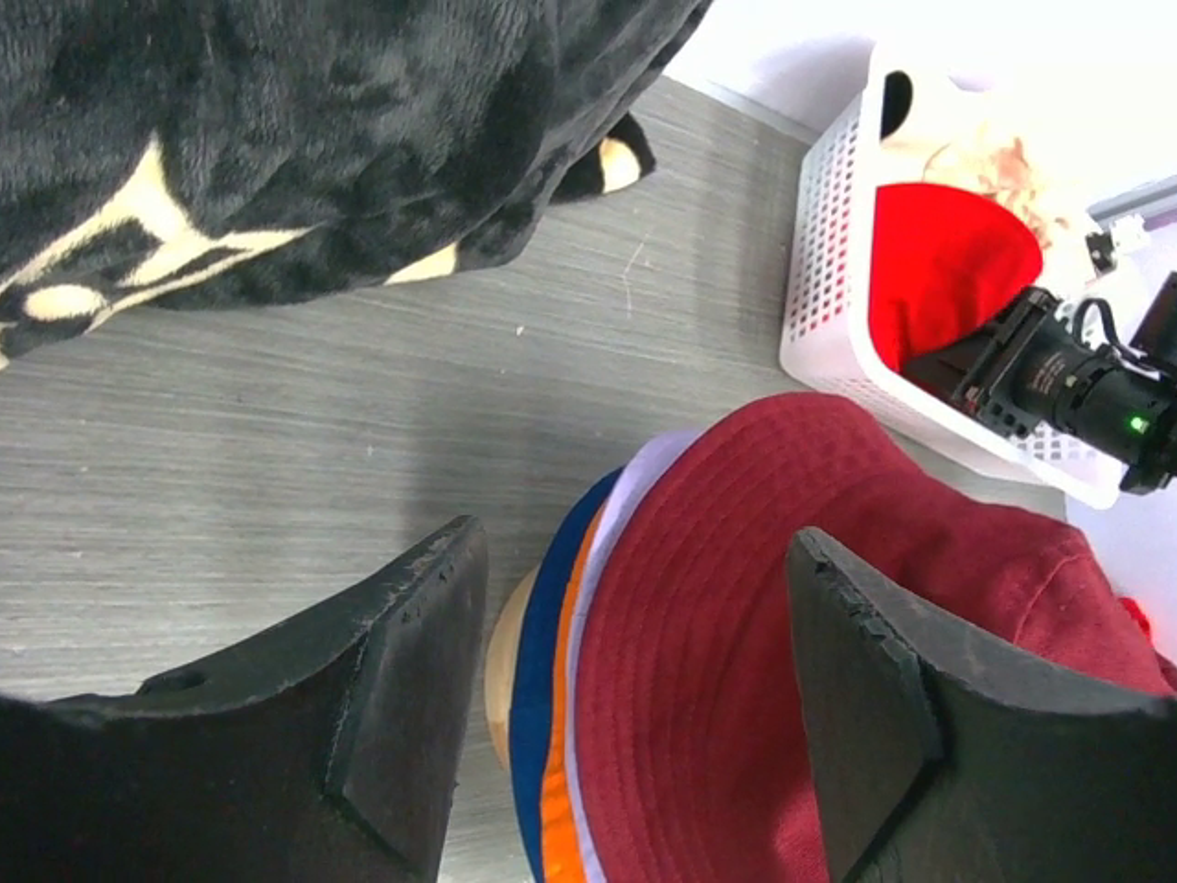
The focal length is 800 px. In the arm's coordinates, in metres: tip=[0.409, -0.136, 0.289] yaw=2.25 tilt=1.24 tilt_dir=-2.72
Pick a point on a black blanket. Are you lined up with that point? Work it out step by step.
Black blanket: pixel (188, 155)
Going straight down, the gripper lands at: (278, 617)
Error right in the image ≈ -0.077 m
Error up in the image ≈ 0.096 m
Image right, in the arm's axes = (cos(yaw), sin(yaw)) = (cos(2.25), sin(2.25)) = (-0.628, 0.778)
Image up, in the arm's axes = (-sin(yaw), cos(yaw)) = (-0.778, -0.628)
Move = error right × image right + error up × image up = -0.077 × (-0.628, 0.778) + 0.096 × (-0.778, -0.628) = (-0.026, -0.120) m
Goal = tip + move = (0.409, -0.136) + (-0.026, -0.120) = (0.383, -0.256) m
Distance to move = √((-0.026)² + (-0.120)²) = 0.123 m
Lined up (within 0.02 m)? 0.123 ≥ 0.02, so no
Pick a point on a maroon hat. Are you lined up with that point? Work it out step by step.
Maroon hat: pixel (692, 749)
Going straight down, the gripper lands at: (278, 617)
Error right in the image ≈ 0.088 m
Error up in the image ≈ -0.048 m
Image right, in the arm's axes = (cos(yaw), sin(yaw)) = (cos(2.25), sin(2.25)) = (-0.628, 0.778)
Image up, in the arm's axes = (-sin(yaw), cos(yaw)) = (-0.778, -0.628)
Move = error right × image right + error up × image up = 0.088 × (-0.628, 0.778) + (-0.048) × (-0.778, -0.628) = (-0.018, 0.099) m
Goal = tip + move = (0.409, -0.136) + (-0.018, 0.099) = (0.391, -0.037) m
Distance to move = √((-0.018)² + 0.099²) = 0.101 m
Lined up (within 0.02 m)? 0.101 ≥ 0.02, so no
